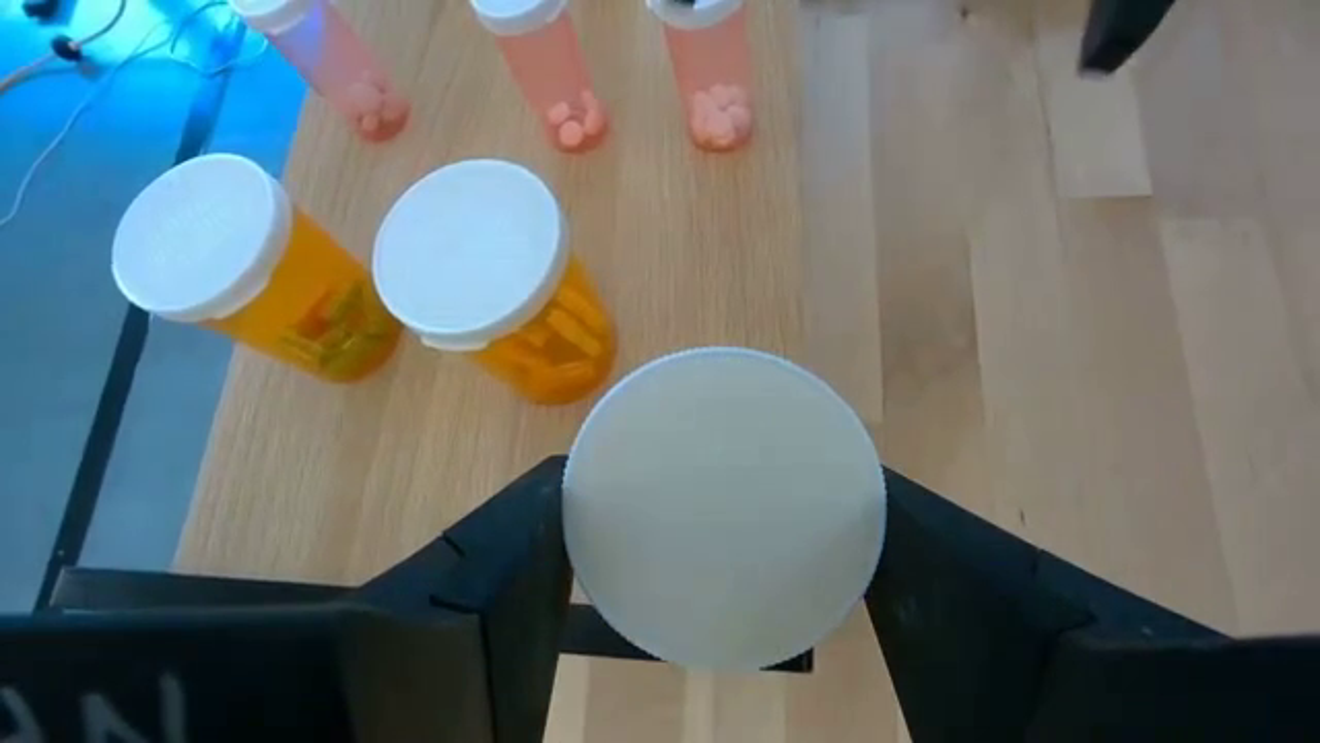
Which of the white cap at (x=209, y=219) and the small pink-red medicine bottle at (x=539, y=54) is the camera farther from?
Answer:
the small pink-red medicine bottle
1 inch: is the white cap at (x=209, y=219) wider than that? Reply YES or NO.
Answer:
YES
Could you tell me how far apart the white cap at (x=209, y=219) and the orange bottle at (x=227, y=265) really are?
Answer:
about 0.6 inches
